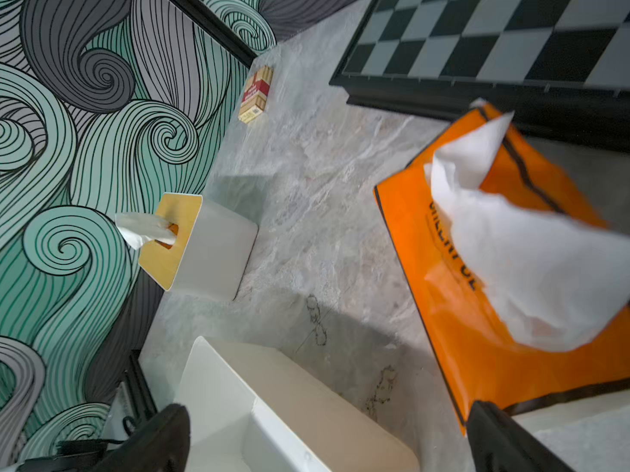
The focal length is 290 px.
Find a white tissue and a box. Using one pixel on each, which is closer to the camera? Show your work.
White tissue: pixel (562, 271), depth ≈ 10.4 cm
Box: pixel (255, 96), depth ≈ 56.6 cm
Depths: 10.4 < 56.6
Closer: white tissue
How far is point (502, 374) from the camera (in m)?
0.120
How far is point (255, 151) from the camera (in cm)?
52.1
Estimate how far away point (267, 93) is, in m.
0.563
